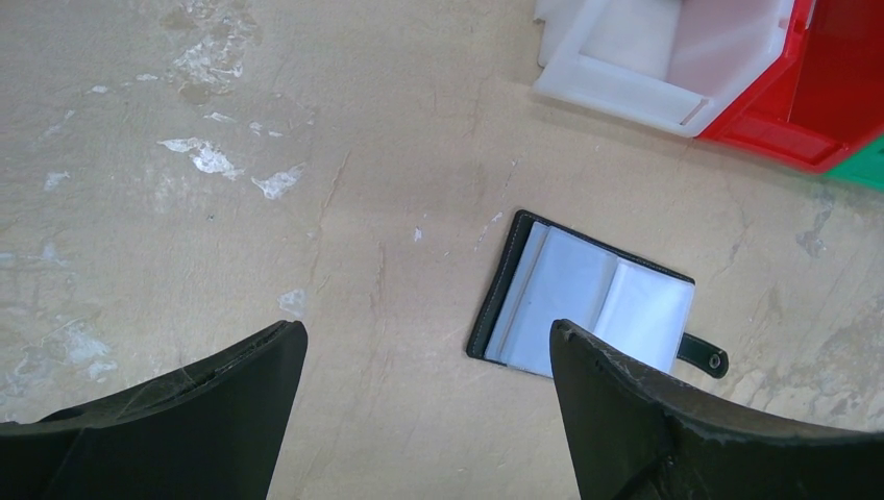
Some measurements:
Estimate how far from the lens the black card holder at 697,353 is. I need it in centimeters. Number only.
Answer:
34.4
